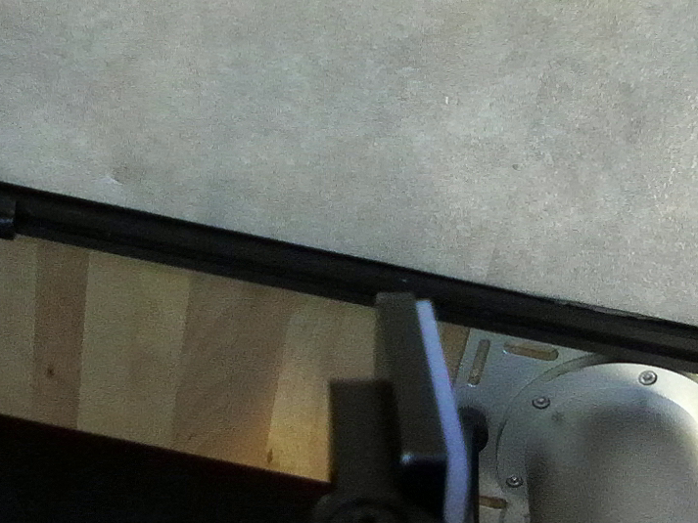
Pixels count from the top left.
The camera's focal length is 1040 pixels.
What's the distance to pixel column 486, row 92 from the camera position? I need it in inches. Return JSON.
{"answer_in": 18.8}
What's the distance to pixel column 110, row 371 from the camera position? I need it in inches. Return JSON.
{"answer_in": 22.9}
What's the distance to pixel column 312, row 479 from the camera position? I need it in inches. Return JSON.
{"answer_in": 23.8}
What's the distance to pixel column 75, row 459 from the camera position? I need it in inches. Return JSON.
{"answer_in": 37.5}
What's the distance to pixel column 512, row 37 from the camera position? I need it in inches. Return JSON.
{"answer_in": 18.3}
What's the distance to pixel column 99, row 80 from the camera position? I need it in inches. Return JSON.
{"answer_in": 19.3}
